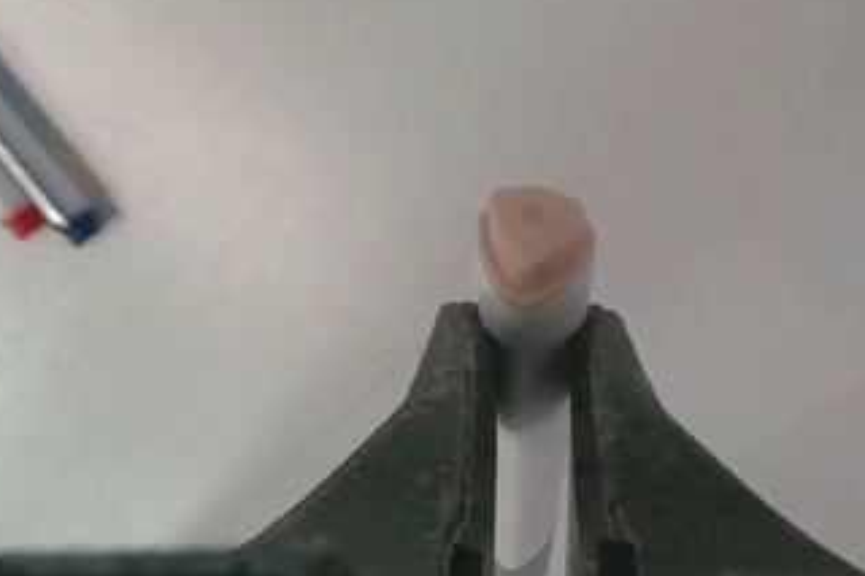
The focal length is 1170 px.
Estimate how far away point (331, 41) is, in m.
0.27
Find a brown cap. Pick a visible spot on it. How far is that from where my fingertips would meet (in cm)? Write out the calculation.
Where the fingertips would meet: pixel (540, 330), depth ≈ 14.9 cm
Brown cap: pixel (539, 239), depth ≈ 12.1 cm
Forward = object depth − fingertip depth = 12.1 − 14.9 = -2.8 cm
Right of the fingertips ≈ 0.0 cm
Down from the fingertips ≈ -1.3 cm
Straight-line distance = √(forward² + right² + down²) = √((-2.8)² + 0.0² + (-1.3)²) = 3.1 cm
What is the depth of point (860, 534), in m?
0.31
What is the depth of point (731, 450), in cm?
30.1
